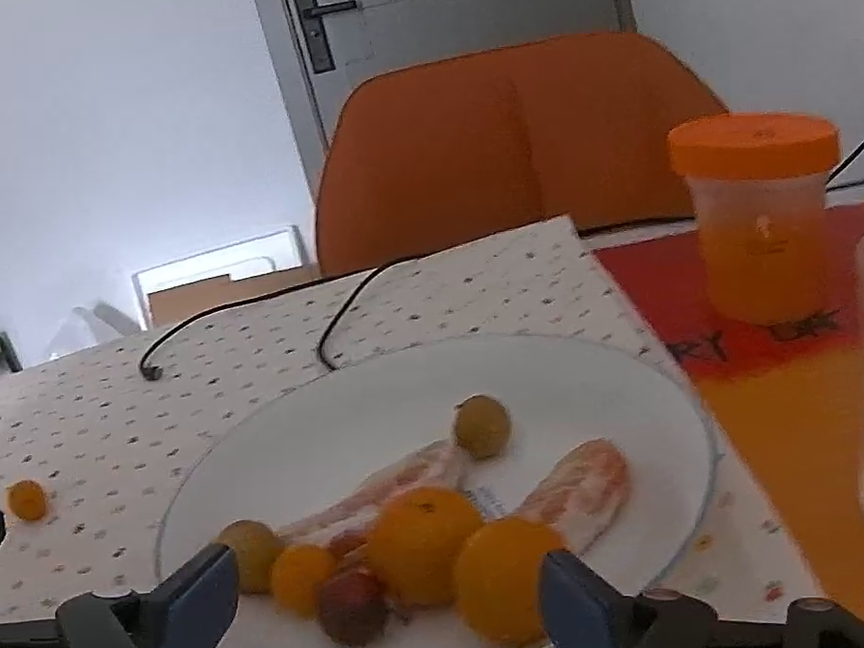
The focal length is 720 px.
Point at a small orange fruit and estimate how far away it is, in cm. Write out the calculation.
Pixel: (298, 574)
Endpoints: (286, 609), (314, 546)
Size in pixels = sqrt((314 - 286)^2 + (609 - 546)^2) = 69 px
True size: about 2.4 cm
Depth = focal length * true size / size in pixels = 720 * 2.4 / 69 = 25.0 cm
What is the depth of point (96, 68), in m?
1.582
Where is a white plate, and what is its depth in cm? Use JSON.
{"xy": [324, 436], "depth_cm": 32.8}
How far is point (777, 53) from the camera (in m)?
0.952
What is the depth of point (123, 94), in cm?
161.5
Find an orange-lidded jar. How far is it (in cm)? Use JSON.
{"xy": [753, 174], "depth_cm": 32.0}
